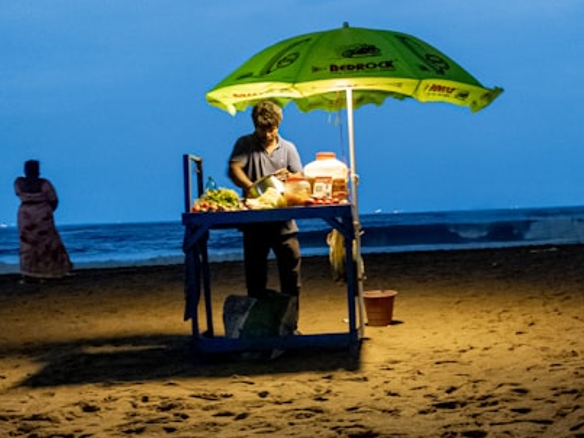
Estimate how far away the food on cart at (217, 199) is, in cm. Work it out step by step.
Edge pixels: (193, 201), (242, 199)
Real span ~ 35.0 cm
Apparent span = sqrt((242 - 193)**2 + (201 - 199)**2) = 49 px
Focal length ~ 880 px
Distance = focal length * real span / apparent span = 880 * 35.0 / 49 = 628.6 cm
